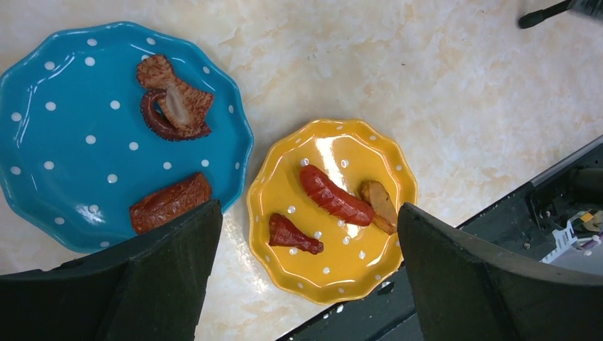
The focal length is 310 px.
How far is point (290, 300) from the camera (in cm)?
33.4
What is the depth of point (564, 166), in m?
0.464
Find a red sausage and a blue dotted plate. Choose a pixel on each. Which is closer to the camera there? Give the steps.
Red sausage: pixel (344, 206), depth ≈ 30.8 cm
Blue dotted plate: pixel (87, 160), depth ≈ 25.9 cm
Depths: 25.9 < 30.8
Closer: blue dotted plate
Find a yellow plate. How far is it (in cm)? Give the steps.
Pixel: (335, 276)
Opposite edges: (308, 299), (350, 120)
Apparent size = √((350 - 308)² + (299 - 120)²) = 184 px
Actual size ≈ 19.1 cm
Depth = focal length × actual size / apparent size = 310 × 19.1 / 184 = 32.2 cm
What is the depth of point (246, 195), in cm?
31.3
